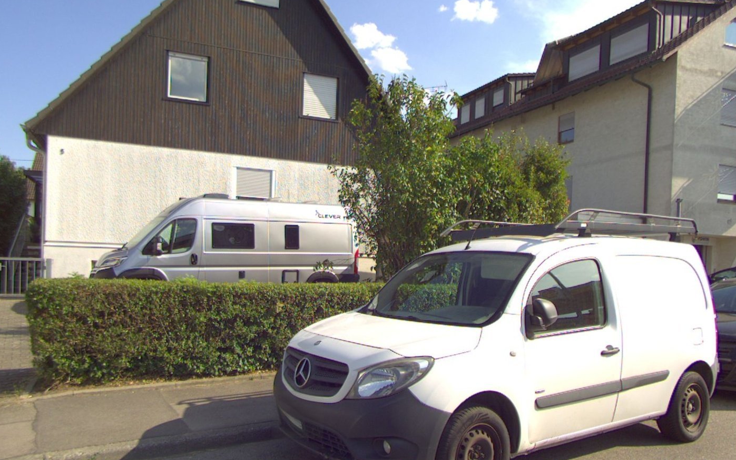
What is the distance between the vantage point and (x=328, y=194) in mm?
15237

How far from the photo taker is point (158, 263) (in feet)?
33.1

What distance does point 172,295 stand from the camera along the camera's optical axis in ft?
17.7

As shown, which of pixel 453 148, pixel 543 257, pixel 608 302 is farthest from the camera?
pixel 453 148

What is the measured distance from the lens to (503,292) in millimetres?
3579

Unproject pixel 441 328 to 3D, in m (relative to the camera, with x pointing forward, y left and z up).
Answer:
(3.56, -0.50, -0.65)

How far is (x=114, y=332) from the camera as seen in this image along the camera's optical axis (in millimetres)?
5029

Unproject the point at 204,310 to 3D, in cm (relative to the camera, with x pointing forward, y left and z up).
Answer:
(570, 186, -88)

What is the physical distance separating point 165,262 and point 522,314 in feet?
27.2

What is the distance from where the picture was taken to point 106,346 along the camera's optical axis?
5208mm

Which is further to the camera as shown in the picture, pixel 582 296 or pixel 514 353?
pixel 582 296

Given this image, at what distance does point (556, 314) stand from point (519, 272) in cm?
88

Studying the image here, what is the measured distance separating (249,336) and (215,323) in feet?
1.63

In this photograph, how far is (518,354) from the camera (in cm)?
355

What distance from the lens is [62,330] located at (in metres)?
4.74

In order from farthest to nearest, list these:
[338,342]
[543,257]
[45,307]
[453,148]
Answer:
1. [453,148]
2. [45,307]
3. [543,257]
4. [338,342]

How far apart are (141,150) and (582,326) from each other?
1194cm

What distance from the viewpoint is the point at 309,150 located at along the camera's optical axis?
15134mm

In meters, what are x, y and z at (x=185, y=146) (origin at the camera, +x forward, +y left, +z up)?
(13.42, 4.81, 2.13)

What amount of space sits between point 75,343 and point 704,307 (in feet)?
20.2

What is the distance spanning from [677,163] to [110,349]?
68.5 feet

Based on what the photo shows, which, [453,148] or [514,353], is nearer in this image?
[514,353]

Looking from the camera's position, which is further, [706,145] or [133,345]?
[706,145]
